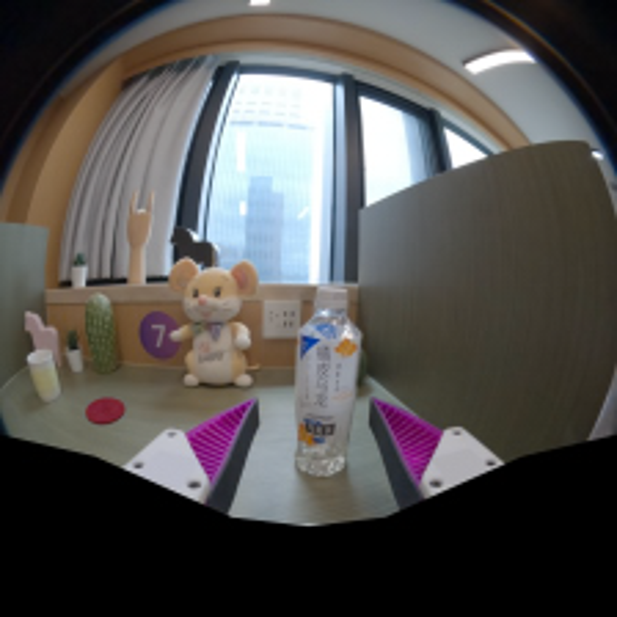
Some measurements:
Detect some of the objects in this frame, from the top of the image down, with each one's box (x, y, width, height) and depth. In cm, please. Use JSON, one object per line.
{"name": "wooden hand model", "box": [127, 193, 27, 91], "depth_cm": 52.3}
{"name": "black horse figurine", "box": [171, 226, 47, 41], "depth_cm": 55.1}
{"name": "plush mouse toy", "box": [168, 259, 91, 127], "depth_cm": 42.8}
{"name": "clear plastic bottle", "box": [295, 286, 66, 191], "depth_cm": 21.6}
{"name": "white power outlet", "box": [262, 300, 38, 39], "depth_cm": 56.2}
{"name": "purple round sign", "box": [140, 311, 42, 47], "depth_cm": 49.8}

